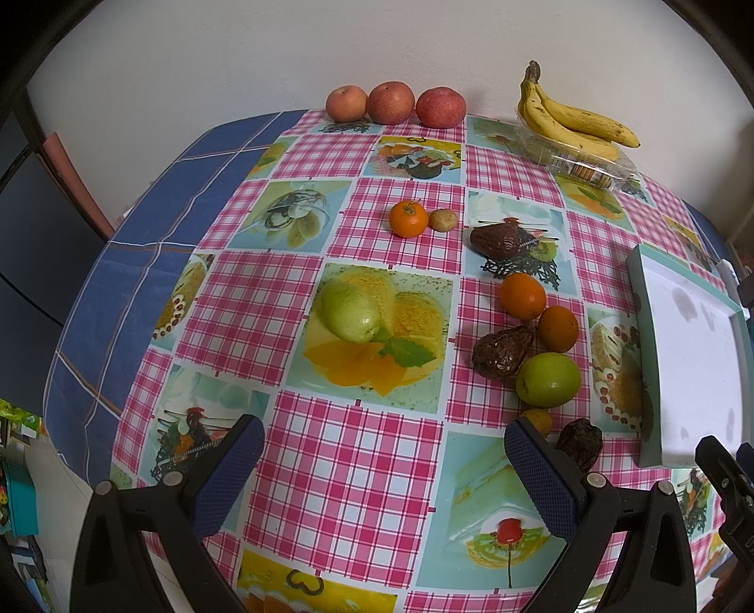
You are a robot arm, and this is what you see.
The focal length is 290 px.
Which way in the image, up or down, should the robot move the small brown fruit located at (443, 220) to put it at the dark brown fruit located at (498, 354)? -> Down.
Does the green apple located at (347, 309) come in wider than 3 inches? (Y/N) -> N.
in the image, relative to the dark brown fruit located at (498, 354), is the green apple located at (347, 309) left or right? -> Left.
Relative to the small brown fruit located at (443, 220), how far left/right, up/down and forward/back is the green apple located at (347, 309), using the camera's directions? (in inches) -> Left by 3.2 inches, down by 3.5 inches, back by 2.2 inches.
